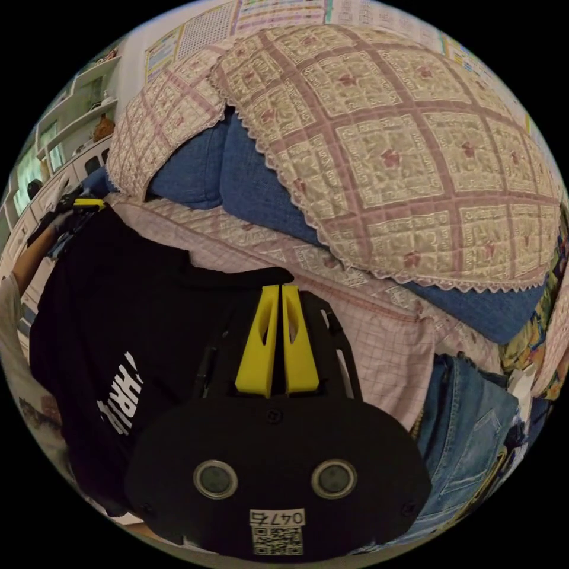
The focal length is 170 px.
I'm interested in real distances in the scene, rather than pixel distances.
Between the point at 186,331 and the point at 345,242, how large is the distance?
32.8 centimetres

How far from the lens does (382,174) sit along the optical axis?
0.20 metres

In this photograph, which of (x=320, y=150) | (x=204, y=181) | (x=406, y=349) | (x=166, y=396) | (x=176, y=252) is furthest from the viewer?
(x=204, y=181)

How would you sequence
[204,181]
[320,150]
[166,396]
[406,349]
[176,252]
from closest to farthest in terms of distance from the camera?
[166,396], [320,150], [406,349], [176,252], [204,181]

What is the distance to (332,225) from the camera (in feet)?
0.93

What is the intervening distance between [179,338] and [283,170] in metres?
0.35

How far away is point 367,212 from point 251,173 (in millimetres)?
250

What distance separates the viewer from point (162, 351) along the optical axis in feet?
0.76

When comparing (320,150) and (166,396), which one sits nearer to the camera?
(166,396)

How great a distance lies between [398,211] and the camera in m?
0.22

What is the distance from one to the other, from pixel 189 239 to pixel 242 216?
6.20 inches

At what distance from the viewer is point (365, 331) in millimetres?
291

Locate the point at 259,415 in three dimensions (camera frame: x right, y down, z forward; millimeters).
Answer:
(-8, 42, 45)

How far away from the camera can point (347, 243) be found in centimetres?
29.6

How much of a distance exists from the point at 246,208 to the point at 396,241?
13.38 inches

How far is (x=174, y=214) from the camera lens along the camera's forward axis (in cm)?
46.9

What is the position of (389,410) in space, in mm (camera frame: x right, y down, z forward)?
(176, 205, 200)

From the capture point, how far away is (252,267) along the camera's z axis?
0.35 metres

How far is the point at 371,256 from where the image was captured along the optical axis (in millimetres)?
288

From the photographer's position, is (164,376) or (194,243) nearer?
(164,376)

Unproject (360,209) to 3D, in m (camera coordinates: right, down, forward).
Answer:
(0.127, -0.130, 0.244)

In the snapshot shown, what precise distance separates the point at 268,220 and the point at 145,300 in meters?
0.33

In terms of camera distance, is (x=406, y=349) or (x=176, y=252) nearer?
(x=406, y=349)
